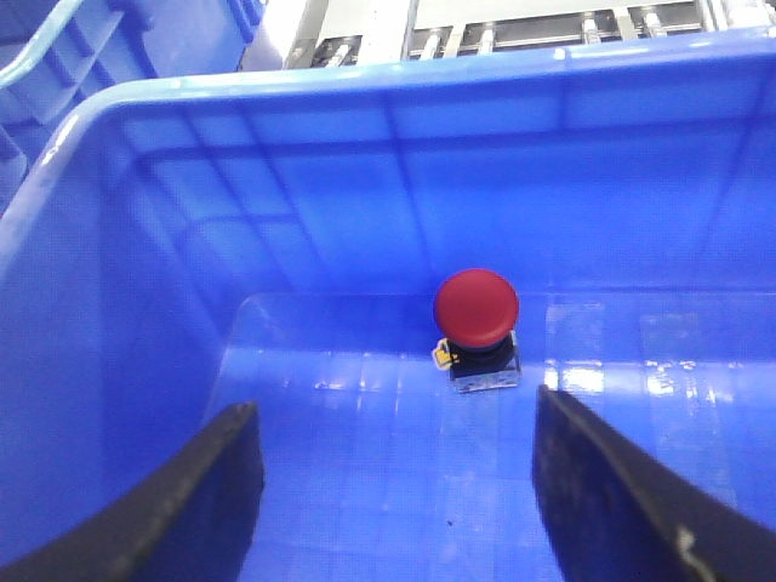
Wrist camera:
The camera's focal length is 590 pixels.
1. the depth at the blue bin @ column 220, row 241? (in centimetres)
approx. 33.3 cm
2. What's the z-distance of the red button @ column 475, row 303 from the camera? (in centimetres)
approx. 26.2 cm
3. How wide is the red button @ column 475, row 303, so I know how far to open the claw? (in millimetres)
approx. 36 mm
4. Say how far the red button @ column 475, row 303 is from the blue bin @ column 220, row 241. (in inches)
approx. 6.1 in
